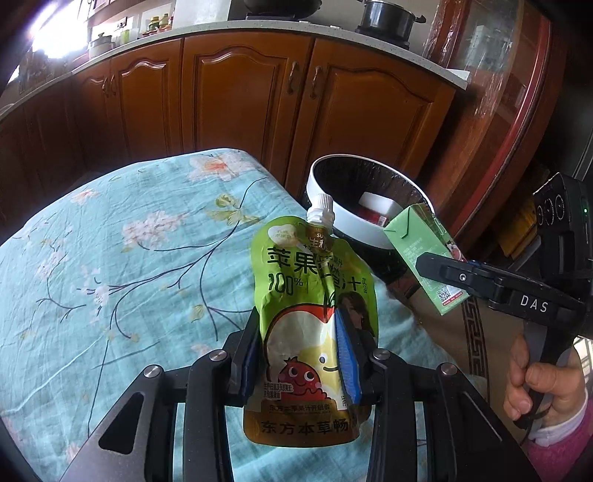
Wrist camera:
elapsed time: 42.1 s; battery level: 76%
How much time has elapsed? The elapsed time is 42.1 s.
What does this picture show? A gripper holds a green and gold pouch over a table with a light blue floral cloth, while a second hand-held gripper holds a green carton near a bin in a kitchen with wooden cabinets.
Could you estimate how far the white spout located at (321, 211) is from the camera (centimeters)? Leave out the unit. 13.9
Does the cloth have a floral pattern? Yes, it does.
